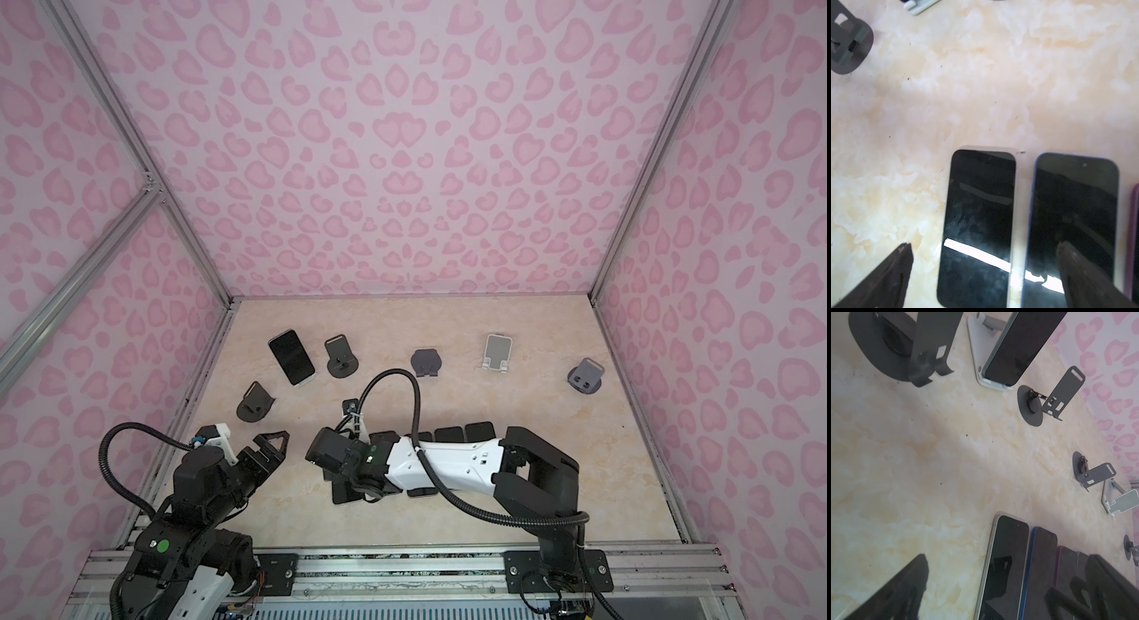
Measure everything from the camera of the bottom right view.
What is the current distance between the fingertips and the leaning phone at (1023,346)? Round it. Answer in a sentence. The leaning phone at (1023,346) is located 0.26 m from the end effector's fingertips.
